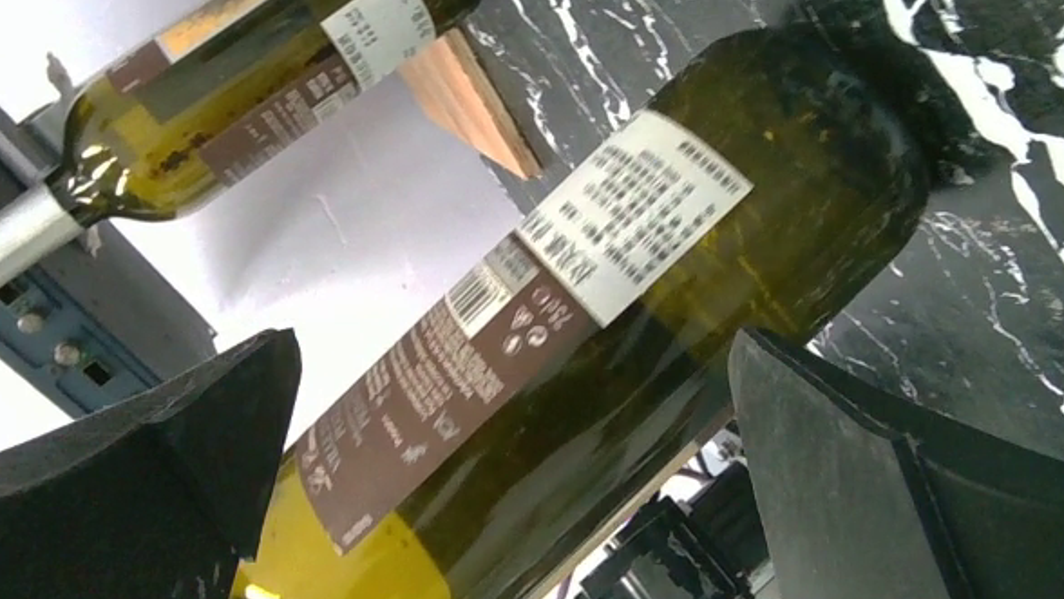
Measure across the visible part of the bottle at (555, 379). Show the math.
Actual size ≈ 6.7 cm
Opposite edges: (460, 280), (656, 484)
Size in pixels = √((656 - 460)² + (484 - 280)²) = 283 px
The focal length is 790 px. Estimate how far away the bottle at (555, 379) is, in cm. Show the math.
Depth = focal length · actual size / size in pixels = 790 · 6.7 / 283 = 18.7 cm
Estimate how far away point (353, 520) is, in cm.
17.3
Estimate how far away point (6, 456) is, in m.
0.09
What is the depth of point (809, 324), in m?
0.18
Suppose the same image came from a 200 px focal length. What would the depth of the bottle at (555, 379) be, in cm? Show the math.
Depth = focal length · actual size / size in pixels = 200 · 6.7 / 283 = 4.7 cm
